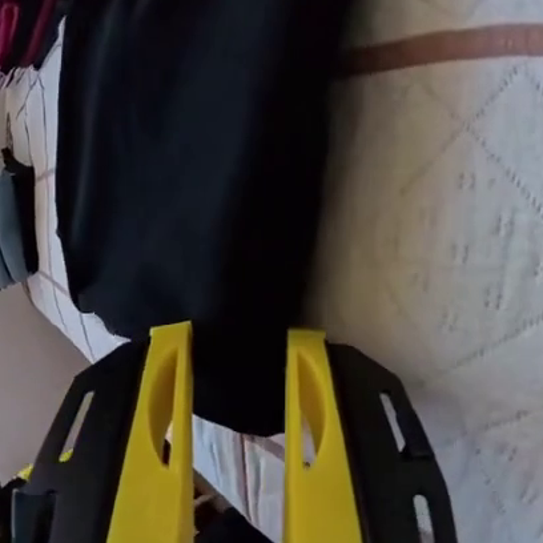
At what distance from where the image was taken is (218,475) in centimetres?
24.2

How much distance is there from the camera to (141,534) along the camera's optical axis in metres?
0.053

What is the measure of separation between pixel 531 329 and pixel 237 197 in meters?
0.102

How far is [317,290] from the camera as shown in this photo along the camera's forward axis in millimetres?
163

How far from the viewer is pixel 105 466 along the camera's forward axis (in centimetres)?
6.7

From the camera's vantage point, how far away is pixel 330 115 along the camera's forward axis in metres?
0.151

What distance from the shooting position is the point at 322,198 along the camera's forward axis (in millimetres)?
157

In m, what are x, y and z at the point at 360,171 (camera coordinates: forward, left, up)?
(0.143, -0.034, 0.039)

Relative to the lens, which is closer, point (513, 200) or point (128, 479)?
point (128, 479)

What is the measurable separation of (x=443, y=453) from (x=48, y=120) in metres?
0.663

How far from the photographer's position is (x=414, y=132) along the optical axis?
12.5 cm

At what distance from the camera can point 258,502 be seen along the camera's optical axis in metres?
0.204

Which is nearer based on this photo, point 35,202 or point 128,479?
point 128,479

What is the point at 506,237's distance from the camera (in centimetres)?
10.5

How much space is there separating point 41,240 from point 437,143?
720 millimetres

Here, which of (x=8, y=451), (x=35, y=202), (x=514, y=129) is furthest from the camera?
(x=8, y=451)

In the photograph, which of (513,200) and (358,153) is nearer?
(513,200)

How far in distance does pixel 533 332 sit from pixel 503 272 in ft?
0.066

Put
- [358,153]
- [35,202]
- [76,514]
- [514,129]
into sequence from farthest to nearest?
[35,202] → [358,153] → [514,129] → [76,514]

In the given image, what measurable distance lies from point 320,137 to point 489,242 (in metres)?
0.067

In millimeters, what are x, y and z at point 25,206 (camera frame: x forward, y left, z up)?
(685, 500, 164)

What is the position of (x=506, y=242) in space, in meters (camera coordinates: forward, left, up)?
(0.104, -0.072, 0.013)
